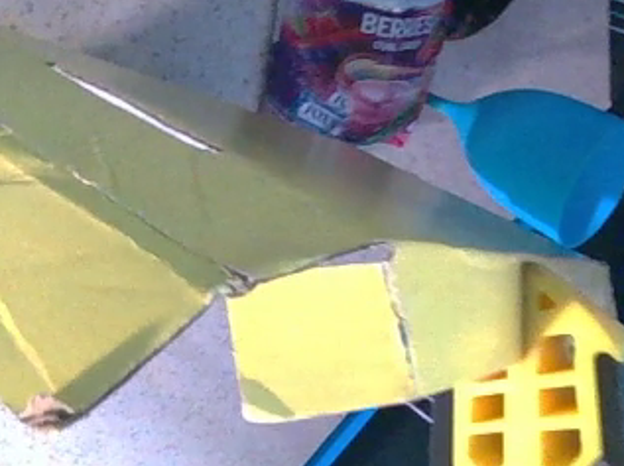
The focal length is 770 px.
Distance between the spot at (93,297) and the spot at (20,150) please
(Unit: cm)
3.8
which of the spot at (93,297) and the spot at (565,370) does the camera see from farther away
spot at (565,370)
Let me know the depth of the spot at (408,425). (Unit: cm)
77.9
